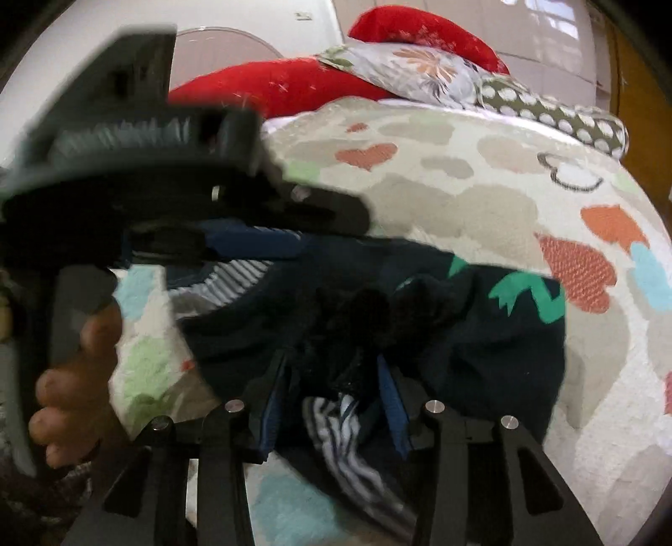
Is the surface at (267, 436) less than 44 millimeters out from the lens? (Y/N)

N

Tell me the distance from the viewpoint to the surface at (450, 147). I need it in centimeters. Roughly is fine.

Roughly 30 centimeters from the viewpoint.

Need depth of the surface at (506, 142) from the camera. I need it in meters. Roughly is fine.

The camera is 0.29 meters from the surface at (506, 142).

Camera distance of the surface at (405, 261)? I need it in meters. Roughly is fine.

Looks like 0.17 meters.

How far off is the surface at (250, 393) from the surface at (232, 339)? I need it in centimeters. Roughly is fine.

9 centimeters

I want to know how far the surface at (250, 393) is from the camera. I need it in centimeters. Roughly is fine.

The surface at (250, 393) sits about 9 centimeters away.

